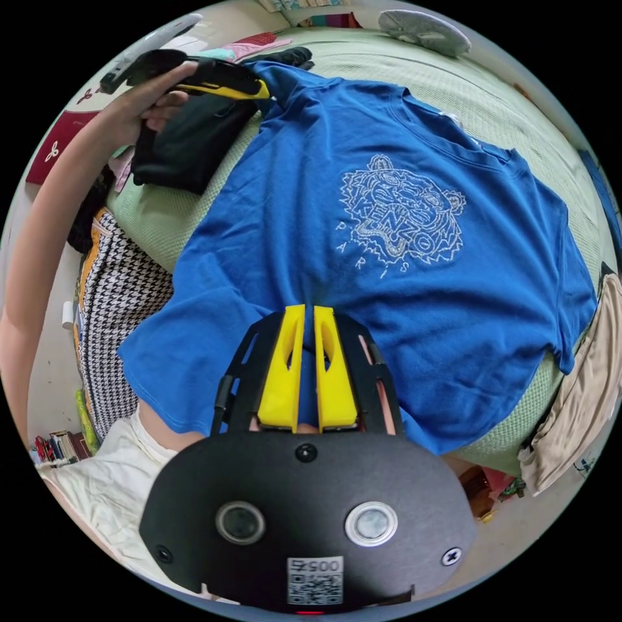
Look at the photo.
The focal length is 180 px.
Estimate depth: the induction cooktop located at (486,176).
no induction cooktop visible
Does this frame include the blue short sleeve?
yes
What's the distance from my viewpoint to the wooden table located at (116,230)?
not in the image
